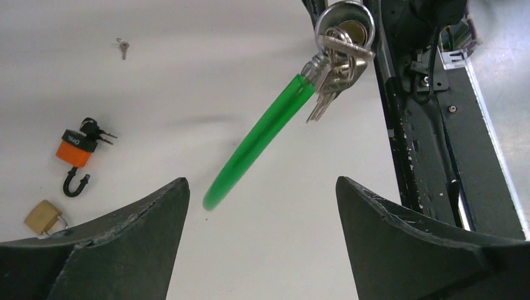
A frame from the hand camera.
1. If you walked around to the far side and faced the camera, would the brass padlock at (43, 217) be on your left or right relative to the key at (124, 45)?
Right.
2. False or true: from the camera, it is false that the key at (124, 45) is left of the brass padlock at (43, 217)?
True.
